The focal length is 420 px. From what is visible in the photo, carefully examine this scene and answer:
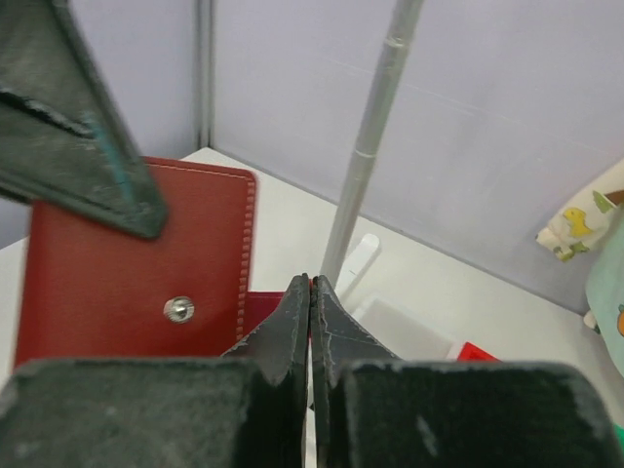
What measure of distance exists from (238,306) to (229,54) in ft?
2.380

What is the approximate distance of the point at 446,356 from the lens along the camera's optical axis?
467mm

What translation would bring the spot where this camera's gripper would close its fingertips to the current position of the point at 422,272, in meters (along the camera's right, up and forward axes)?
(0.176, -0.044, 0.519)

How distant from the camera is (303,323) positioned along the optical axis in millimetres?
99

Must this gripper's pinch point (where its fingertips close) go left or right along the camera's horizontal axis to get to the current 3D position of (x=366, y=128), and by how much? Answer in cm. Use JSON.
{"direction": "right", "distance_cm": 4.9}

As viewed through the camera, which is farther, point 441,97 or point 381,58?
point 441,97

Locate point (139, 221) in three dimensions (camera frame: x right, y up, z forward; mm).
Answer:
(-54, 4, 133)

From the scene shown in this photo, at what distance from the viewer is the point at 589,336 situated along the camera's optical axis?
24.07 inches

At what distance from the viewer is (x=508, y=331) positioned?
595 millimetres

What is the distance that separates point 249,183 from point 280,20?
24.86 inches

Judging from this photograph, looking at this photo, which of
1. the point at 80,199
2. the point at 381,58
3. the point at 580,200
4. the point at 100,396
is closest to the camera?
the point at 100,396

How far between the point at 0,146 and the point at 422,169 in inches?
25.17

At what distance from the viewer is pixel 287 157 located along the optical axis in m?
0.813

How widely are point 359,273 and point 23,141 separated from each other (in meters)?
0.529

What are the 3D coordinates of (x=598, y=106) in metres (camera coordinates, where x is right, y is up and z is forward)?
(0.368, 0.164, 0.536)

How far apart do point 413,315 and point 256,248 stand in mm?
267

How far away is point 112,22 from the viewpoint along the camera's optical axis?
0.612 meters

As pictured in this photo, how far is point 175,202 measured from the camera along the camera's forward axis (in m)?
0.142

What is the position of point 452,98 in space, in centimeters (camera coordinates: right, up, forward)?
(20.8, 19.9, 61.9)

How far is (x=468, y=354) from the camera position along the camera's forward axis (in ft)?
1.496

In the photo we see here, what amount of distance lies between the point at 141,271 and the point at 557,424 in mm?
128

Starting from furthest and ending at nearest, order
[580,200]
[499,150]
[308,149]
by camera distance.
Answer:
[308,149] → [499,150] → [580,200]

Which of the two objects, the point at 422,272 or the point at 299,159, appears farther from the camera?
the point at 299,159

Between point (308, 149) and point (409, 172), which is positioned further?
point (308, 149)

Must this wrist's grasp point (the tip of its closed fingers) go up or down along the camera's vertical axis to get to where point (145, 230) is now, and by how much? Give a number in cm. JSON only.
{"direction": "up", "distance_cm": 1.8}

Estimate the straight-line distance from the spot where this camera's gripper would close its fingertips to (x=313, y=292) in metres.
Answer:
0.023

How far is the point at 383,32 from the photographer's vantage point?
24.47 inches
